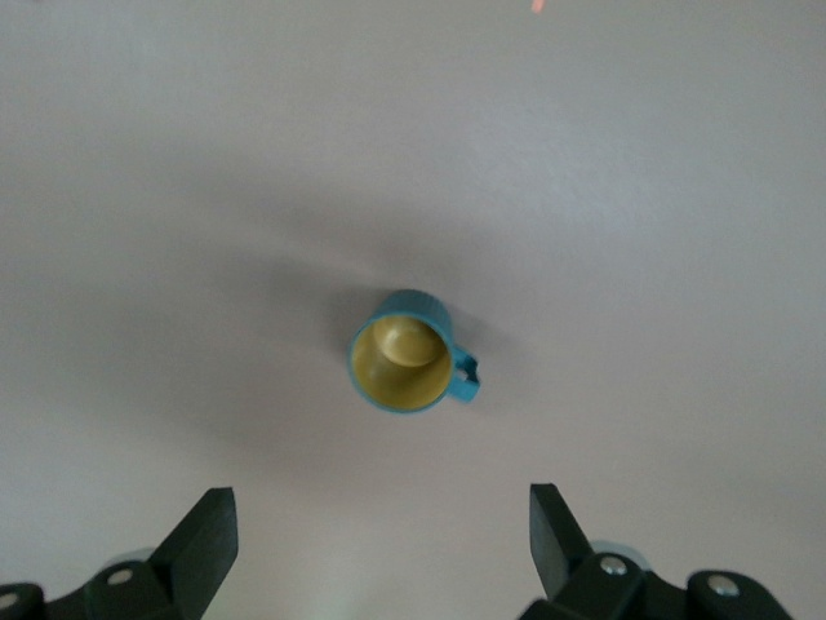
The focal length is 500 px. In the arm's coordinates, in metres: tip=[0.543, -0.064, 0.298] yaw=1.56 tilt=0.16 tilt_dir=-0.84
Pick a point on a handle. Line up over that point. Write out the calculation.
Handle: pixel (462, 388)
Where the gripper would land: (435, 319)
Gap right in the picture ≈ 0.023 m
Gap up in the picture ≈ -0.056 m
Picture right, in the arm's axes = (cos(yaw), sin(yaw)) = (cos(1.56), sin(1.56)) = (0.011, 1.000)
Picture up, in the arm's axes = (-sin(yaw), cos(yaw)) = (-1.000, 0.011)
Move = gap right × picture right + gap up × picture up = 0.023 × (0.011, 1.000) + (-0.056) × (-1.000, 0.011) = (0.056, 0.022) m
Target = tip + move = (0.543, -0.064) + (0.056, 0.022) = (0.599, -0.042) m
Distance to move = √(0.056² + 0.022²) = 0.060 m
Lined up before moving (within 0.02 m)? 0.060 ≥ 0.02, so no
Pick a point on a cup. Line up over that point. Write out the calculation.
Cup: pixel (408, 364)
Where the gripper would land: (435, 319)
Gap right in the picture ≈ -0.029 m
Gap up in the picture ≈ -0.059 m
Picture right, in the arm's axes = (cos(yaw), sin(yaw)) = (cos(1.56), sin(1.56)) = (0.011, 1.000)
Picture up, in the arm's axes = (-sin(yaw), cos(yaw)) = (-1.000, 0.011)
Move = gap right × picture right + gap up × picture up = -0.029 × (0.011, 1.000) + (-0.059) × (-1.000, 0.011) = (0.059, -0.030) m
Target = tip + move = (0.543, -0.064) + (0.059, -0.030) = (0.602, -0.094) m
Distance to move = √(0.059² + (-0.030)²) = 0.066 m
Lined up before moving (within 0.02 m)? 0.066 ≥ 0.02, so no
